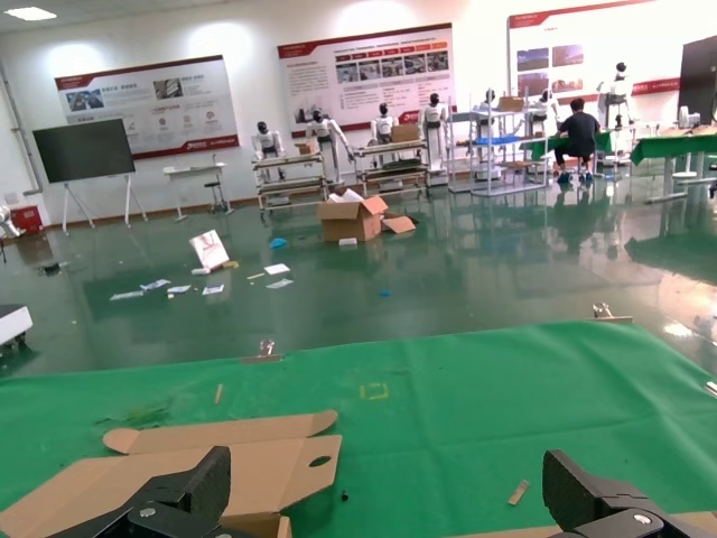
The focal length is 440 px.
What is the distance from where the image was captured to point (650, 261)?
3.359 m

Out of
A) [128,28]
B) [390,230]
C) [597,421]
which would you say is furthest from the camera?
[128,28]

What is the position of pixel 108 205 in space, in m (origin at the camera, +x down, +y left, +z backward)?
(-1.033, 3.952, -6.808)

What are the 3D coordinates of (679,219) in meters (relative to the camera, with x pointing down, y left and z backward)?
(-0.513, -3.106, -4.233)

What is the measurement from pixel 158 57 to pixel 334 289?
5134 mm

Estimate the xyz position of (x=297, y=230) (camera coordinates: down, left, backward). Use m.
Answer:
(-0.495, 0.759, -5.264)

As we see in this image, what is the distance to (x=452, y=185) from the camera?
6846 mm

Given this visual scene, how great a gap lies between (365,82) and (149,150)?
3.469 m

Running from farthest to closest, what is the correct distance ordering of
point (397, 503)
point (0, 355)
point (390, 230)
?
1. point (390, 230)
2. point (0, 355)
3. point (397, 503)

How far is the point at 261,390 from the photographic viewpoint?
662 mm

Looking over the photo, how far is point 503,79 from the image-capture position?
22.250 ft

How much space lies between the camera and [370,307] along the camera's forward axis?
10.069ft

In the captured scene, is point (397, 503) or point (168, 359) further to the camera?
point (168, 359)

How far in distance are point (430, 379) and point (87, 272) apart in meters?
4.987

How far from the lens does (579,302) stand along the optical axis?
9.292 ft

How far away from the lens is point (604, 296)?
2.867 m

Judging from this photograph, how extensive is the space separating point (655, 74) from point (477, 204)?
3450 mm

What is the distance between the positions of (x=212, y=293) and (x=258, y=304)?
0.555m

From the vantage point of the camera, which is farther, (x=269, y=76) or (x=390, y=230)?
(x=269, y=76)

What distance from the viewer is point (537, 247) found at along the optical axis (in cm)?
396.4

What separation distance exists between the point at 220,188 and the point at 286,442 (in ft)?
22.634

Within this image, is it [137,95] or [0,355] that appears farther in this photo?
[137,95]

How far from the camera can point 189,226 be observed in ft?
20.057
